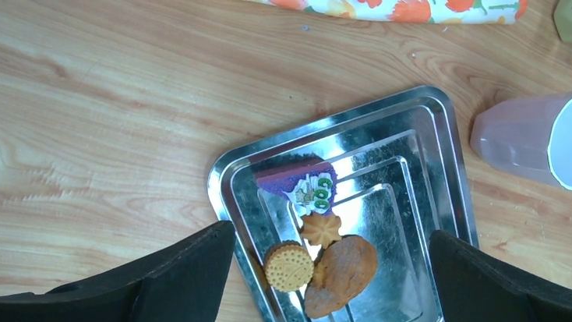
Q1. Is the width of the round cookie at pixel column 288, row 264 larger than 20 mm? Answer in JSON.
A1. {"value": true}

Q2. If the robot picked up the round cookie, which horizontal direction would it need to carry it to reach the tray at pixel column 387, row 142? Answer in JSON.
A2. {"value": "right"}

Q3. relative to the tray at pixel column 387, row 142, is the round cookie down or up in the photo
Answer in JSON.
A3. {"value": "down"}

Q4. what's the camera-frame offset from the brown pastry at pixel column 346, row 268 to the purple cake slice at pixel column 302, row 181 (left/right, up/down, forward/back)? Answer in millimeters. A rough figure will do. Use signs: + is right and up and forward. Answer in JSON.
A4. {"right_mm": -40, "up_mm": 86, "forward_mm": -45}

